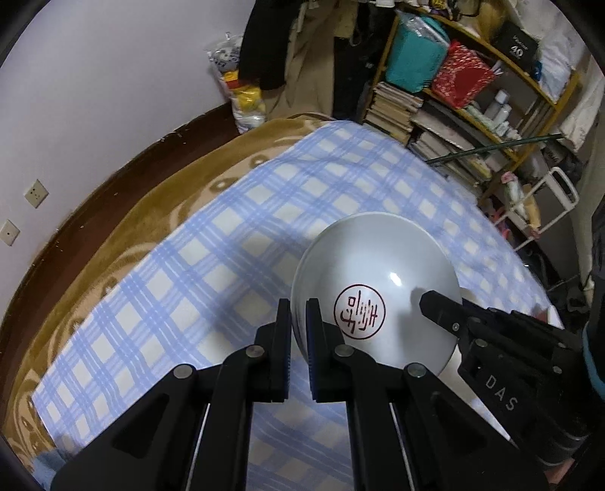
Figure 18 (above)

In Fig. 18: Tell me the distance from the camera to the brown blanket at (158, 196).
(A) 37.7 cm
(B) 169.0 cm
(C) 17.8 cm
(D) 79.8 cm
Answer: A
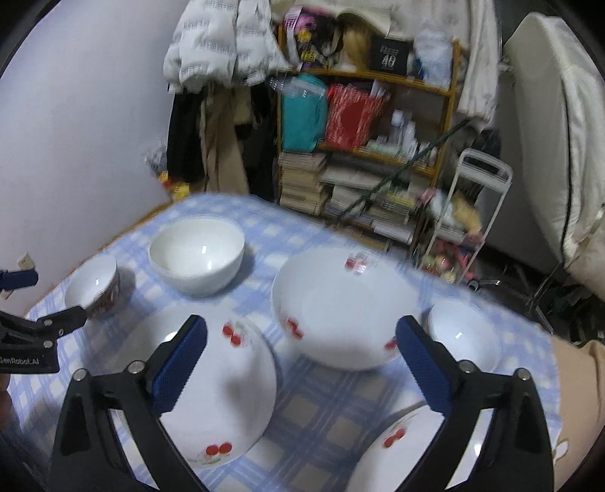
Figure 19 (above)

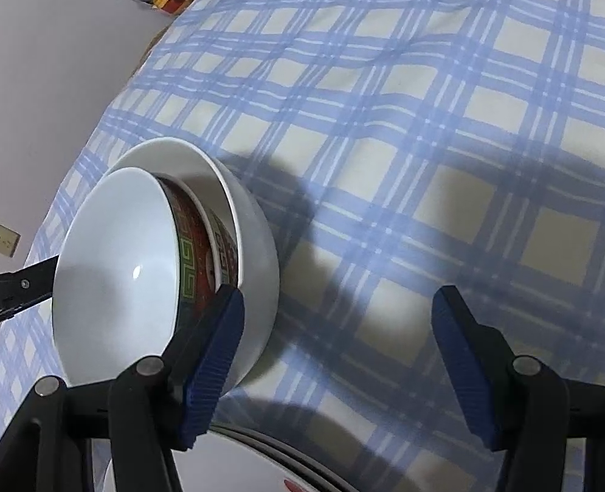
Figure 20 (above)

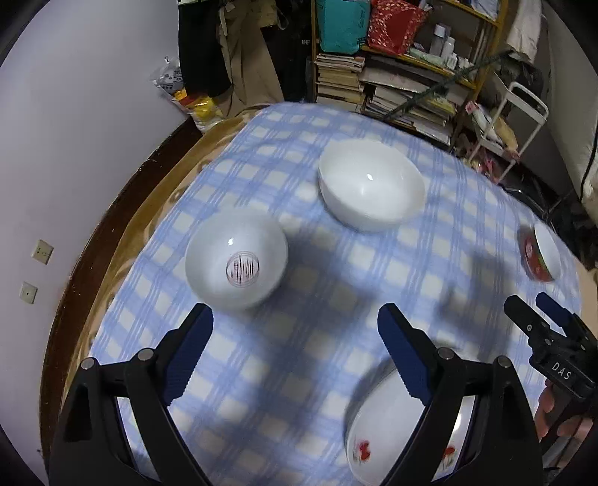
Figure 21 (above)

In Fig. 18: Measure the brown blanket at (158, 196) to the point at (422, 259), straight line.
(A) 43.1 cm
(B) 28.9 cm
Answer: A
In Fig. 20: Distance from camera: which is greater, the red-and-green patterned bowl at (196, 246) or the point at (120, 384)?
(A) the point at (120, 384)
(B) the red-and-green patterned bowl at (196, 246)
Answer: B
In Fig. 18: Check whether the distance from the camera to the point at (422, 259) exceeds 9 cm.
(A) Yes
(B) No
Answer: A
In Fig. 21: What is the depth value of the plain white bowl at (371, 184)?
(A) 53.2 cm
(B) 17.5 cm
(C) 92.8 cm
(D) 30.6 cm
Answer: D
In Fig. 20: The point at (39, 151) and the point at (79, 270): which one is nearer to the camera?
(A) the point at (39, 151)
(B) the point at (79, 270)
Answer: B
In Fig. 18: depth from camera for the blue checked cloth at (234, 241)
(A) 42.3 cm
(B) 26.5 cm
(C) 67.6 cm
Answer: B
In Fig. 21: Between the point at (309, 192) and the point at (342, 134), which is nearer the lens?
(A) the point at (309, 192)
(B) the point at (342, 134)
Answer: A
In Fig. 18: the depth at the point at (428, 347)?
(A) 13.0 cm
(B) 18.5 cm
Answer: A
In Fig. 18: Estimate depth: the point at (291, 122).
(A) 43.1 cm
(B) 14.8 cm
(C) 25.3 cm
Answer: A
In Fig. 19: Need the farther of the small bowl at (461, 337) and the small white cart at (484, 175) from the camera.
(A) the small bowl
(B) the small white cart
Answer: B
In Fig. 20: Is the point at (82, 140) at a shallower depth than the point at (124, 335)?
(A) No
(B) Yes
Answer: A
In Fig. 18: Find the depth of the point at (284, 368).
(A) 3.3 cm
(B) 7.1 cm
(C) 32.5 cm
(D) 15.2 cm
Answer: B
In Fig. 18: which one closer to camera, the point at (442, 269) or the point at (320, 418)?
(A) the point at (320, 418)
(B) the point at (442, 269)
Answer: B
